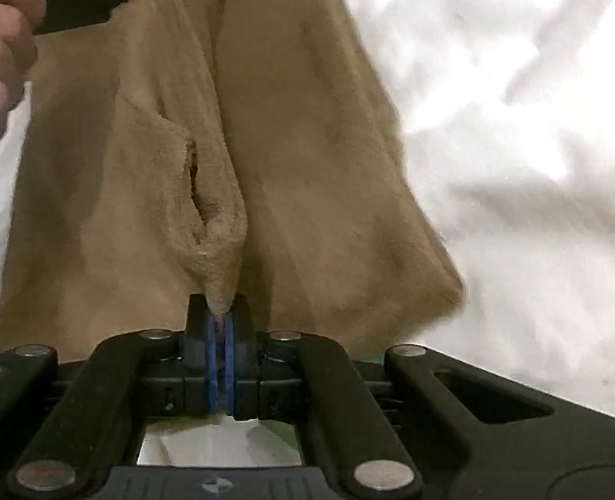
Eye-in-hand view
Tell me how far into the scene the white sheet located at x=574, y=52 sits, measured from the camera.
a: 8.0 inches
b: 4.1 inches
a
What's the z-distance of point x=106, y=391 from the camera?
a: 3.1 inches
b: 6.2 inches
a
in the picture how much farther away point x=361, y=34 is than point x=19, y=29
a: 3.6 inches
b: 1.9 inches
a
Does the camera see point x=571, y=32 from a shorter distance than point x=377, y=433?
a: No
b: Yes
a
How far back from the lens is point x=511, y=339?
a: 15.6 inches
b: 32.2 inches
c: 7.6 inches
d: 3.7 inches
c
